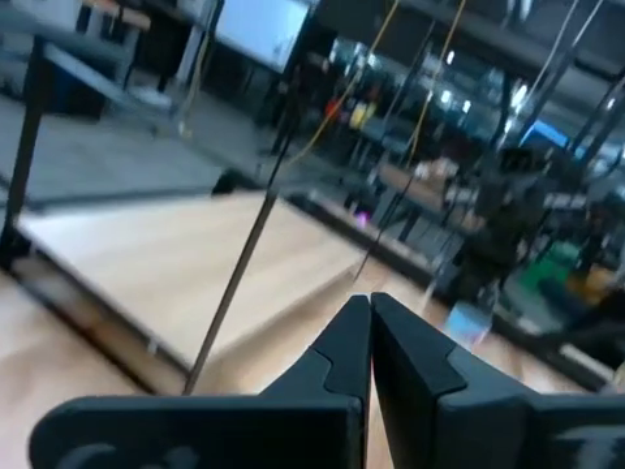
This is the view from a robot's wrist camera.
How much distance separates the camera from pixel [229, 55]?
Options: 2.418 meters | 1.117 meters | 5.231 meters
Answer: 5.231 meters
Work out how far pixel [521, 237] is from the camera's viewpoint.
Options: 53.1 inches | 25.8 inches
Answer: 25.8 inches
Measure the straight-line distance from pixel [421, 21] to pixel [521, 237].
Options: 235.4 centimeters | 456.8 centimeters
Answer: 456.8 centimeters
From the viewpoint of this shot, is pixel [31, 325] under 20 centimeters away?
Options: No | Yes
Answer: No
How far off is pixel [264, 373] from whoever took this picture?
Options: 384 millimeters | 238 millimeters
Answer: 384 millimeters
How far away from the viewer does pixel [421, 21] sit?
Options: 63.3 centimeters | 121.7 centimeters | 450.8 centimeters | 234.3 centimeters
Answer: 450.8 centimeters
